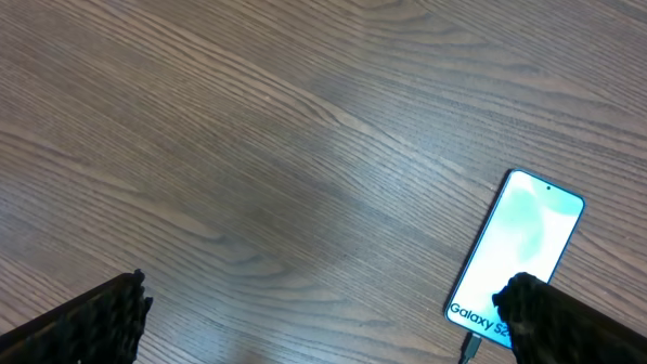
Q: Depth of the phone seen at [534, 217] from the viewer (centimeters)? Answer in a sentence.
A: Seen from the camera, the phone lies at a depth of 32.8 cm.
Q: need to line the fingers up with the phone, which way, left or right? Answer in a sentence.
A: Relative to the end effector, the phone falls on the right.
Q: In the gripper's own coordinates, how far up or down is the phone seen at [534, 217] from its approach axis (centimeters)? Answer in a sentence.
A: In the gripper's frame, the vertical correction needed to align with the phone seen at [534, 217] is 11.2 cm down.
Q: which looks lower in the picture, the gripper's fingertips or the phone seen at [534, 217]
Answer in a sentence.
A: The gripper's fingertips are lower in the picture.
